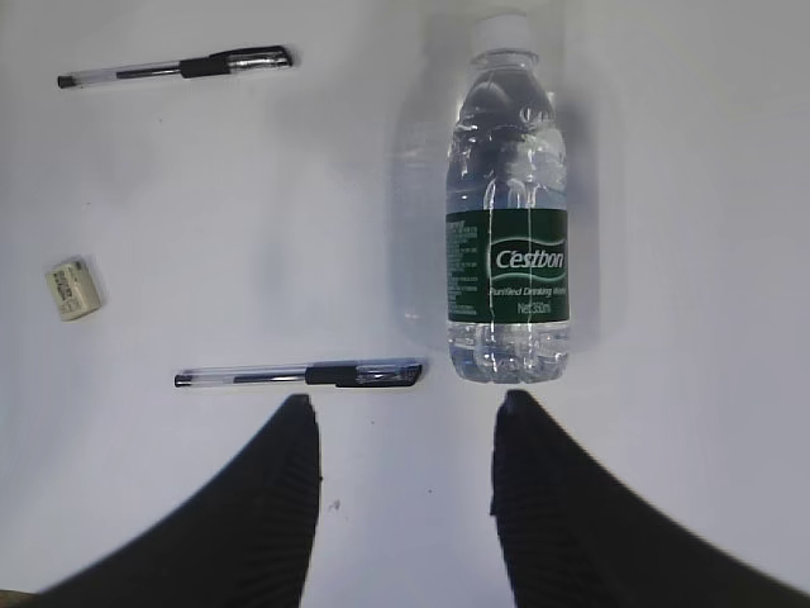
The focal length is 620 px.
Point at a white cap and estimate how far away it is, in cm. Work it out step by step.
Pixel: (501, 32)
Edges: (473, 35), (530, 32)
Apparent size = √((530 - 473)² + (35 - 32)²) = 57 px
Real size ≈ 2.7 cm
Depth = focal length · real size / apparent size = 620 · 2.7 / 57 = 29.4 cm
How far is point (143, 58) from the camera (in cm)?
38.0
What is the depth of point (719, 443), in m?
0.324
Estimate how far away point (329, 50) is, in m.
0.358
